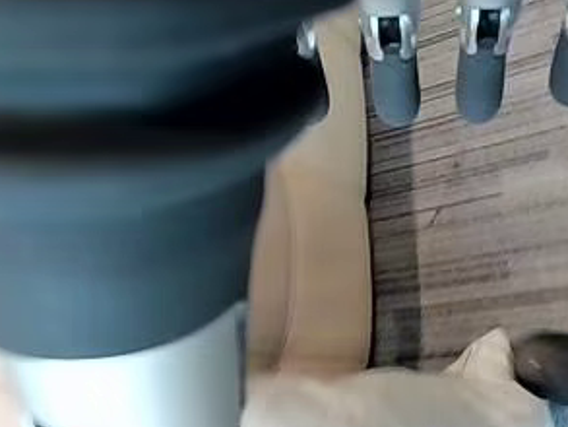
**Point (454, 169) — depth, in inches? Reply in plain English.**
The z-distance from the camera to point (454, 169) is 27.5 in.

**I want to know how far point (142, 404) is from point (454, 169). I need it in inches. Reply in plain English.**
From point (142, 404) to point (454, 169) it is 25.8 in.

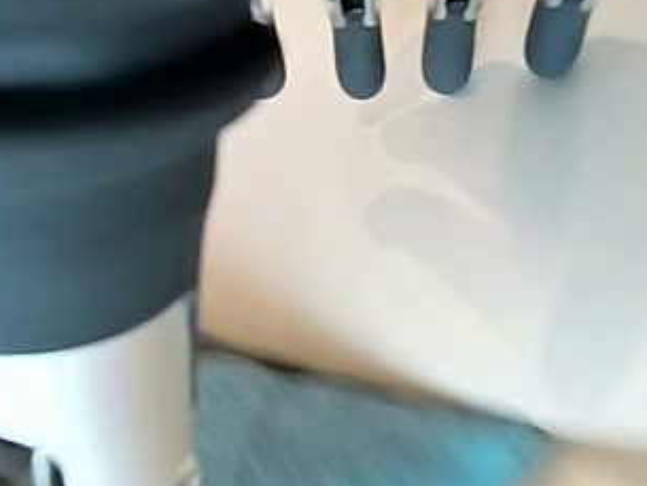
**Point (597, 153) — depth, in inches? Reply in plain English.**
The z-distance from the camera to point (597, 153) is 7.4 in.

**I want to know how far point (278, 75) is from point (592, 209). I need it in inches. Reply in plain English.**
From point (278, 75) to point (592, 209) it is 5.6 in.

